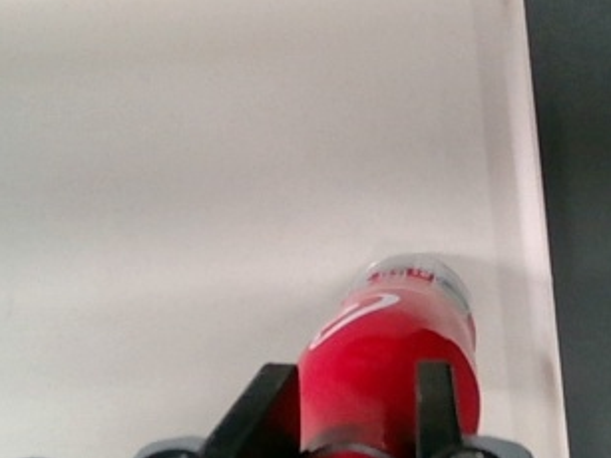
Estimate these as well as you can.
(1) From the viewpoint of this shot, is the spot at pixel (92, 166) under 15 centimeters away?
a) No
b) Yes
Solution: a
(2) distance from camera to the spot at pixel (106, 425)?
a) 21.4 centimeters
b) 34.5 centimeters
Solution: b
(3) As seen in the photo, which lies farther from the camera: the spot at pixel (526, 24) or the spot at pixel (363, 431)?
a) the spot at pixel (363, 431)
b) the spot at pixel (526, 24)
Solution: b
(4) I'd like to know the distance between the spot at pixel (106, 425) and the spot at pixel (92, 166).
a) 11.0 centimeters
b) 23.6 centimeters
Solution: a
